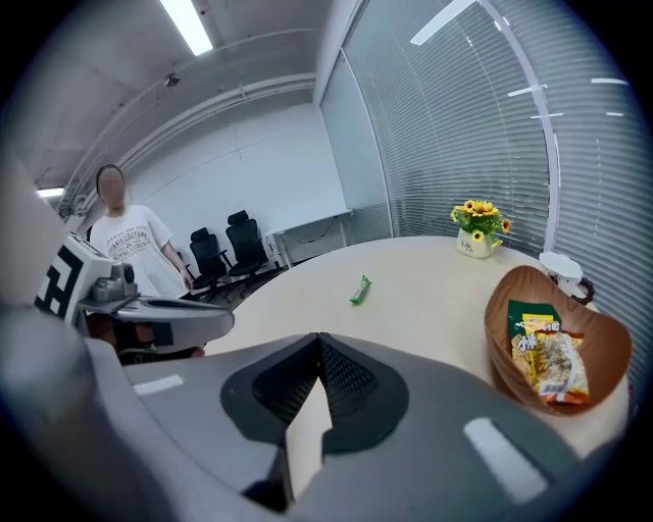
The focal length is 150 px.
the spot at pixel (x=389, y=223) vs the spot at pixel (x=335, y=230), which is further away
The spot at pixel (x=335, y=230)
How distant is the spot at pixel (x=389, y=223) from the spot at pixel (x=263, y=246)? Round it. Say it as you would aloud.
One hundred seventy-nine centimetres
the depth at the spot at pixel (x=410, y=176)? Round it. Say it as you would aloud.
Eighty-seven centimetres
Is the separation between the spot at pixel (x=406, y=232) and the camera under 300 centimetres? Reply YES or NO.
YES
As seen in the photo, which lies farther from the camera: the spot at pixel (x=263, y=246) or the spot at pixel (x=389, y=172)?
The spot at pixel (x=263, y=246)
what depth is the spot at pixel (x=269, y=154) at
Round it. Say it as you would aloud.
One hundred ninety-one centimetres
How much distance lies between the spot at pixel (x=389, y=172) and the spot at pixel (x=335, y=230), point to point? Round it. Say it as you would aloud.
One hundred thirty centimetres
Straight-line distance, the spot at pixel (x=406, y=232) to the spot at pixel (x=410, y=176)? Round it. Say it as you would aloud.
Forty-three centimetres
